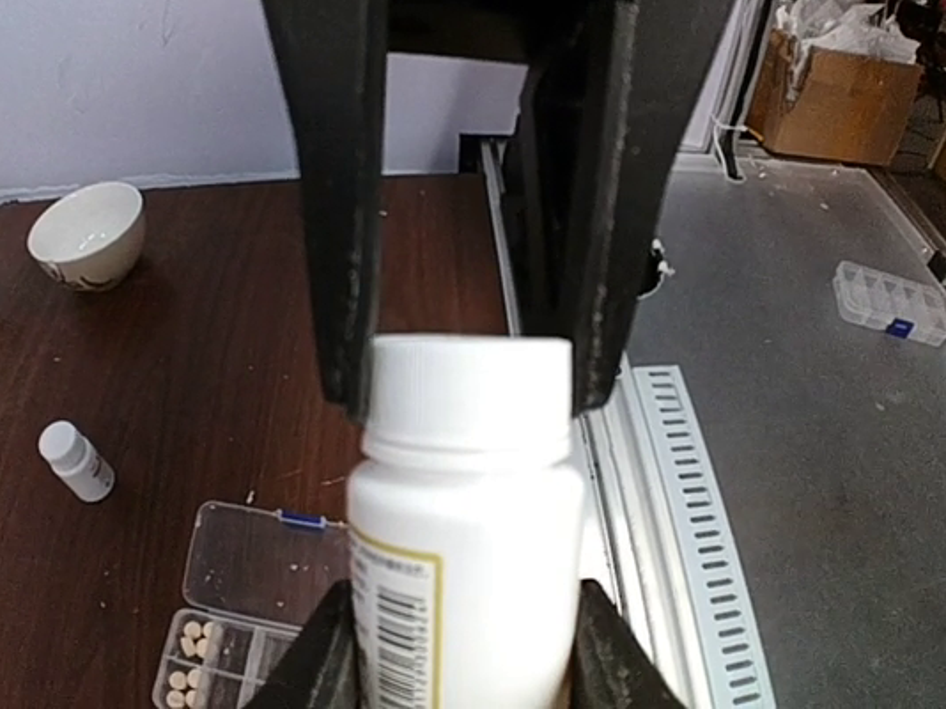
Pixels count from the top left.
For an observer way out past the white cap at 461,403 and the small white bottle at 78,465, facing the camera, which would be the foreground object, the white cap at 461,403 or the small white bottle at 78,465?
The small white bottle
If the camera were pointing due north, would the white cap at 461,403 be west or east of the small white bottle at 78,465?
East
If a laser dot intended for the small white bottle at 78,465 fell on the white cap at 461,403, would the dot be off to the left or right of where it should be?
Right
